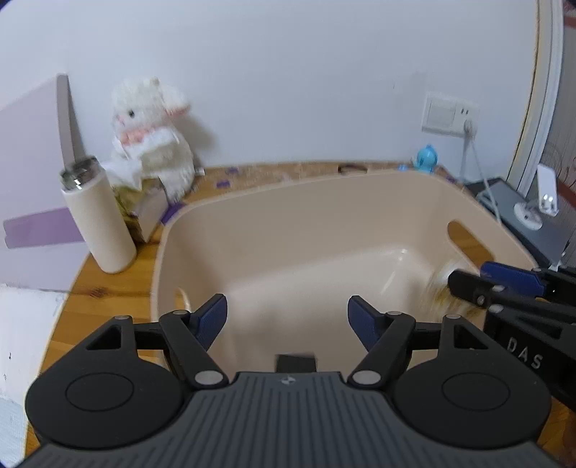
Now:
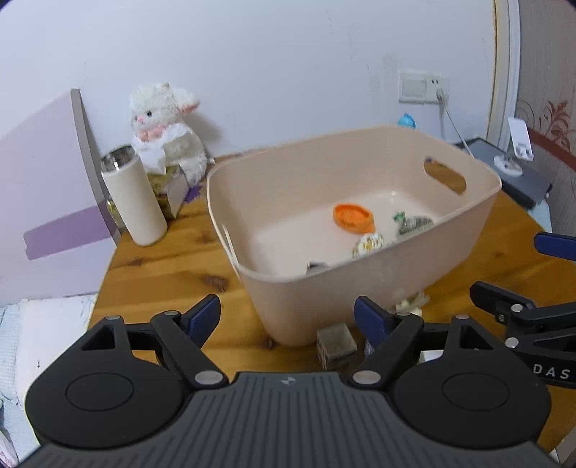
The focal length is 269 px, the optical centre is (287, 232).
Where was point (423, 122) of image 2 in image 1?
[445, 156]
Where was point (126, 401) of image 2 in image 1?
on the gripper
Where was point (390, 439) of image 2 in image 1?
on the gripper
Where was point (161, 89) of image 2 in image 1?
[148, 86]
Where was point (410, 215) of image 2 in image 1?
[419, 283]
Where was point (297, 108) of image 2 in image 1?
[305, 122]
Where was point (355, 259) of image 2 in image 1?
hidden
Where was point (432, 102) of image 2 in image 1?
[458, 133]
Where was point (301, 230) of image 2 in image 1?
[285, 290]
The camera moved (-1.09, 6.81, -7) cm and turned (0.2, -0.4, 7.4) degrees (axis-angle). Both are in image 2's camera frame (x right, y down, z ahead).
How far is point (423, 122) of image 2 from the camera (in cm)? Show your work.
In image 1: (445, 156)
Lens distortion: too large to triangulate
Estimated depth ≈ 64.4 cm
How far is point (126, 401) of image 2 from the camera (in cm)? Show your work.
In image 1: it moves with the camera, so can't triangulate
Estimated depth ≈ 4.4 cm
